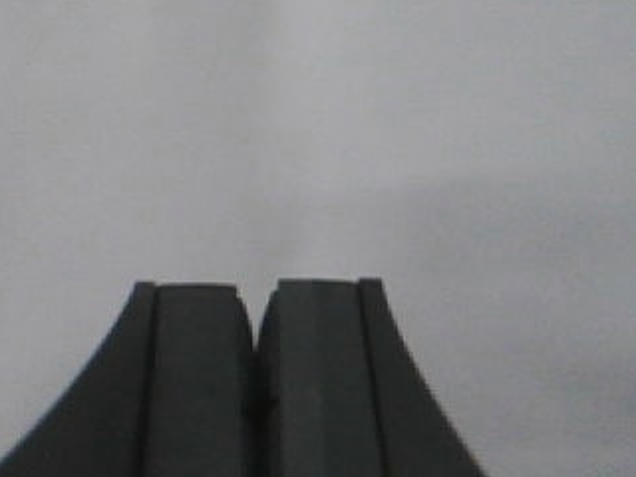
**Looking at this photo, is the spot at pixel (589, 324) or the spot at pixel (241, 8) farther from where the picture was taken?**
spot at pixel (241, 8)

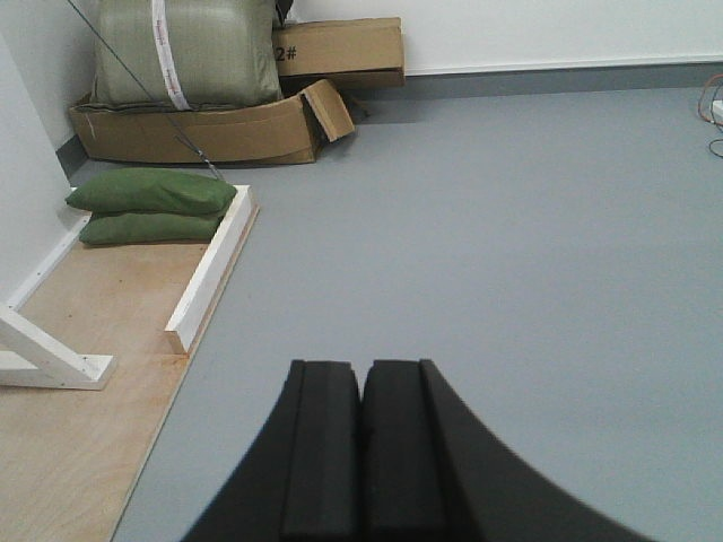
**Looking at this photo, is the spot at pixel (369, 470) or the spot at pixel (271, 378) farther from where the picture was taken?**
spot at pixel (271, 378)

